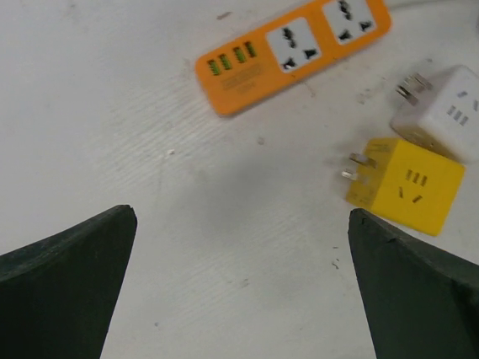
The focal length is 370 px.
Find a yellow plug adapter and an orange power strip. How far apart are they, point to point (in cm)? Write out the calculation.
Yellow plug adapter: pixel (407, 179), depth ≈ 26.7 cm
Orange power strip: pixel (322, 31), depth ≈ 28.3 cm
Difference in the image plane ≈ 12.9 cm
Depth difference = 28.3 − 26.7 = 1.6 cm
Total distance = √(difference in the image plane² + depth difference²) = √(12.9² + 1.6²) = 13.0 cm
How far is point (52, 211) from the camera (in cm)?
30.8
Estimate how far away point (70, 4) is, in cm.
29.7
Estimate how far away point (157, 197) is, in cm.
31.4
